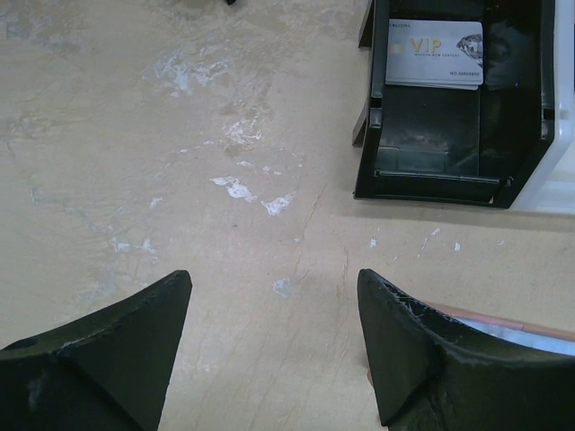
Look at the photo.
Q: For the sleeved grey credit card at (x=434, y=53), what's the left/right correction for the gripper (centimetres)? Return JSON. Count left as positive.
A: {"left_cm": -13.4}
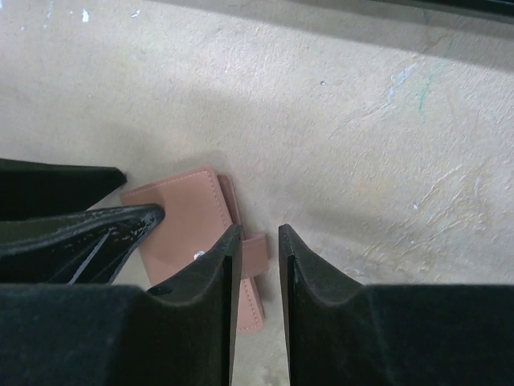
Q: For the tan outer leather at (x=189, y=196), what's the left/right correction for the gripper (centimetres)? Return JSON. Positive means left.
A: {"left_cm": 4.1}
